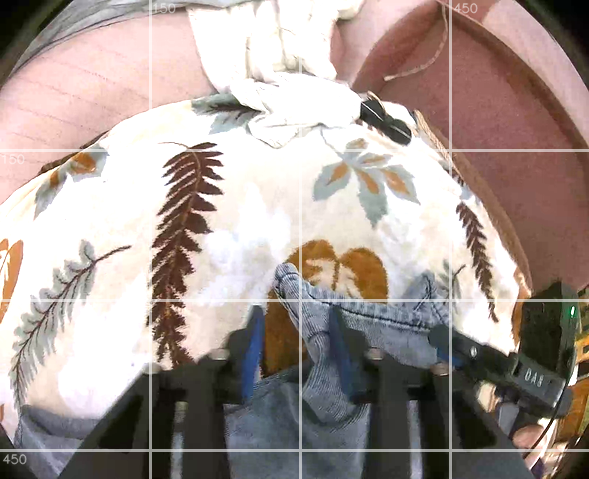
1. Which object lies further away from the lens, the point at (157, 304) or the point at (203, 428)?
point at (157, 304)
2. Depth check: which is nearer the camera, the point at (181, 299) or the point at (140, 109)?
point at (181, 299)
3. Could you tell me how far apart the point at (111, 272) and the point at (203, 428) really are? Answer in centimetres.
15.9
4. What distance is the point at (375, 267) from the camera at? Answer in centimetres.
20.6
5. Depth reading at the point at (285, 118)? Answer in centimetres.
23.0
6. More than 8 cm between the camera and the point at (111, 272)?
yep
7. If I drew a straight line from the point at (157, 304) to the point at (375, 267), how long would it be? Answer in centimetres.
19.2
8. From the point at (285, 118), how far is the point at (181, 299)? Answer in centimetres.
22.0
